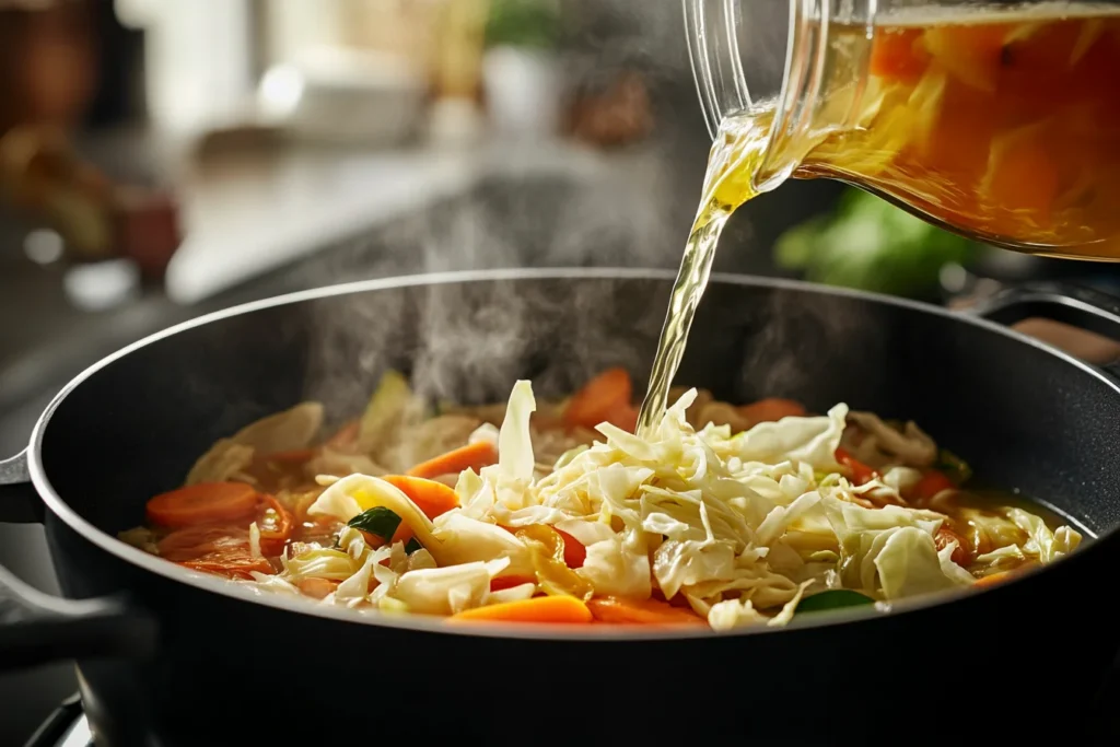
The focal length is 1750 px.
Query: what depth is the tomato piece at [214, 551] at
Options: 0.491 m | 0.847 m | 0.165 m | 0.285 m
Result: 0.491 m
Query: Work out how far the white cabbage leaf at [447, 587] is from the tomato piece at [214, 551].
Options: 0.099 m | 0.198 m
Result: 0.099 m
Query: How much length does the orange carrot round at [528, 611] have?
Options: 0.033 m | 0.020 m
Result: 0.033 m
Query: What distance is the white cabbage leaf at [447, 587] from the camera at?
Options: 0.421 m | 0.112 m | 0.058 m | 0.217 m
Result: 0.421 m
Query: If you stretched a string from the basil leaf at [832, 600] straight to the orange carrot round at [528, 611], how long would it be?
Options: 0.073 m | 0.043 m
Result: 0.073 m
